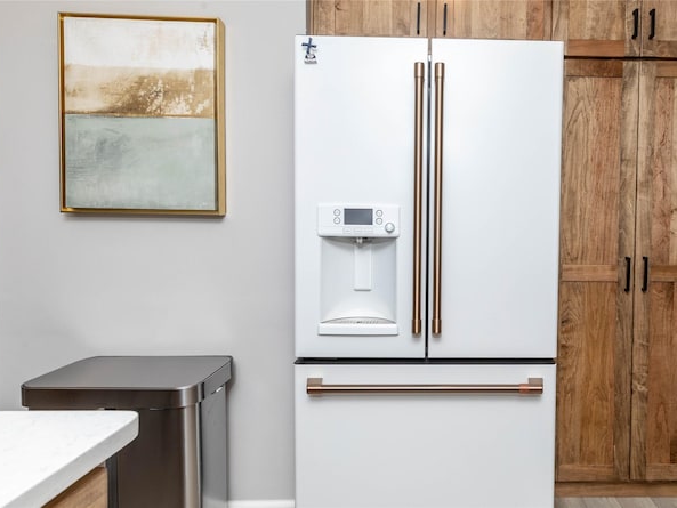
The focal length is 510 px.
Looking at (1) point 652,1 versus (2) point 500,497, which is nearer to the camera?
(2) point 500,497

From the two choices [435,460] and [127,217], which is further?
[127,217]

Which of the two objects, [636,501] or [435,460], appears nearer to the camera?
[435,460]

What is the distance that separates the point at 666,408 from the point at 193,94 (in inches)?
89.0

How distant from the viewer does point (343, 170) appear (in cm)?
163

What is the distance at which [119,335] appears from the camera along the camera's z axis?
1968mm

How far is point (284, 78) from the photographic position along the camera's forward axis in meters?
1.98

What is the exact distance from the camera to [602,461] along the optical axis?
2121 mm

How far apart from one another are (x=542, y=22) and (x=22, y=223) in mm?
2166

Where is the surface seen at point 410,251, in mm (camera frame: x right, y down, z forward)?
(229, -7, 1639)

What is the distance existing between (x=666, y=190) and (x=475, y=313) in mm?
1097

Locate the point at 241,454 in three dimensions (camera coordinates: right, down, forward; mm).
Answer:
(-382, 790, 2017)

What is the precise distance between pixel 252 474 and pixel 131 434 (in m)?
1.38

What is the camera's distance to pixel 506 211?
5.39 feet

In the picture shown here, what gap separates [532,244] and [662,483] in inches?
52.4

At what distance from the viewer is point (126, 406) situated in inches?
61.0

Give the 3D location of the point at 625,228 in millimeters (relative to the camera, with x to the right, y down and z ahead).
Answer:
(1157, -102, 2091)

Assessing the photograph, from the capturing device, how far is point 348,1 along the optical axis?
1.99 metres

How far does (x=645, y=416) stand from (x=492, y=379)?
0.94 meters

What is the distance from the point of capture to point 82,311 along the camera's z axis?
1.96 m

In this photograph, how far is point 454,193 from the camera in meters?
1.64
